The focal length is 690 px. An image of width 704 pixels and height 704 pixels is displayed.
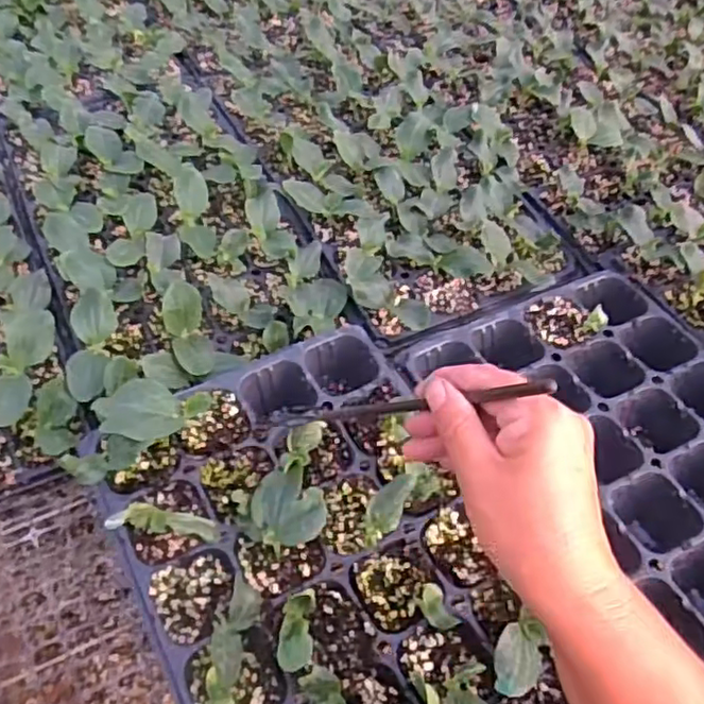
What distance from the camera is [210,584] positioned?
18.19 inches

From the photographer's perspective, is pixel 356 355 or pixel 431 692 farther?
pixel 356 355

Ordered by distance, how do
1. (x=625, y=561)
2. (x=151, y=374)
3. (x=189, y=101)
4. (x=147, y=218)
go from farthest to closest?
(x=189, y=101), (x=147, y=218), (x=151, y=374), (x=625, y=561)

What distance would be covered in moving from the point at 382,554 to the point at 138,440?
19.0 centimetres

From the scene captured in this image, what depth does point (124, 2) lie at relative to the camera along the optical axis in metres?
1.04

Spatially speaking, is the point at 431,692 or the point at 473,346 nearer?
the point at 431,692

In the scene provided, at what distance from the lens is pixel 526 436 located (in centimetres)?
29.6

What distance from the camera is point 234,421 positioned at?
54.2 centimetres

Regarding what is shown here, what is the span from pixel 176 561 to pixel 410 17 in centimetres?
85.0

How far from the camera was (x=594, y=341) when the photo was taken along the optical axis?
0.62m

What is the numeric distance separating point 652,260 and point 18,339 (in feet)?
1.95

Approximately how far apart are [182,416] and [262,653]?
17.7cm

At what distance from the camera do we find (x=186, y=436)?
0.53m

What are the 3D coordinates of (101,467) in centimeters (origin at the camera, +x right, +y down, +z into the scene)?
(-18.1, 8.4, 49.8)

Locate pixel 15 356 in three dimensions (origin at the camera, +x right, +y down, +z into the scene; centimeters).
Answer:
(-28.3, 0.4, 57.8)

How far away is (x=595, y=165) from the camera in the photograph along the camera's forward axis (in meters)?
0.82

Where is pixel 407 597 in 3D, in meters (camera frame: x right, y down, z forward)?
(0.037, 0.165, 0.466)

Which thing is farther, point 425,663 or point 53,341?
point 53,341

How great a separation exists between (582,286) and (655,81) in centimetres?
43.1

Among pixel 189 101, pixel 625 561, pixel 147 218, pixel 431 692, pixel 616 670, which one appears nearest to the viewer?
pixel 616 670

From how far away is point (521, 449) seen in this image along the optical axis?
0.29m

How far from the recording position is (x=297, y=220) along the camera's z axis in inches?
28.48

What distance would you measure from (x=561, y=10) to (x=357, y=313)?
670mm
